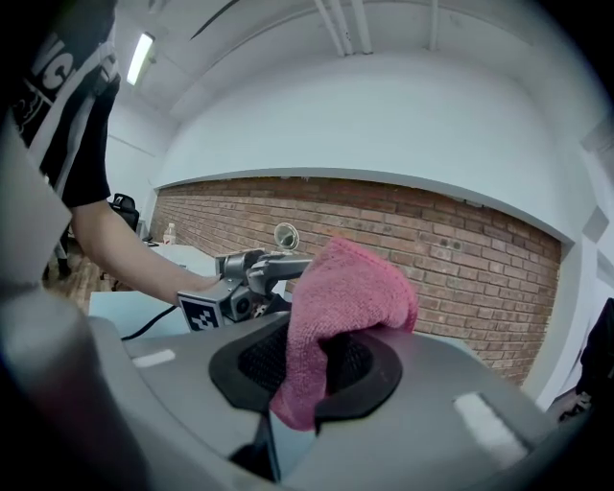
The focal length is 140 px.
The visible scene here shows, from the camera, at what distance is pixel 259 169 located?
81.4 centimetres

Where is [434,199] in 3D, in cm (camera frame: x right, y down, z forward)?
(61.0, -20.8, 57.0)

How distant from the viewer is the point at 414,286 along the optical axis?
563mm

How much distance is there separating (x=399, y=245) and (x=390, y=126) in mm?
601

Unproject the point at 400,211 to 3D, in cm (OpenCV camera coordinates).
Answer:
(43.8, -14.9, 62.9)

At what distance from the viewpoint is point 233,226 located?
1.016 m

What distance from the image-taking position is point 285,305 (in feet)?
0.653

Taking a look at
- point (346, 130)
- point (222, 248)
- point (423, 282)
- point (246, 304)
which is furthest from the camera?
point (222, 248)

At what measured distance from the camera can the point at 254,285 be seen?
0.175 m

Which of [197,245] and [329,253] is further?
[197,245]

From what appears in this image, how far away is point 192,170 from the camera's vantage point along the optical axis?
1.242 metres

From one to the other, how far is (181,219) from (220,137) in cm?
107.5

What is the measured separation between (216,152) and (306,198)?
1.042m

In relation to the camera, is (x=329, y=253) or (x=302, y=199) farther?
(x=302, y=199)

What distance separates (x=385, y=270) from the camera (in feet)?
0.284

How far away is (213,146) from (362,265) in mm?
1713

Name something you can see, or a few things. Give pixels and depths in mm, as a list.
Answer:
- bunched pink cloth (344, 308): 72 mm

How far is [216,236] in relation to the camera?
42.82 inches
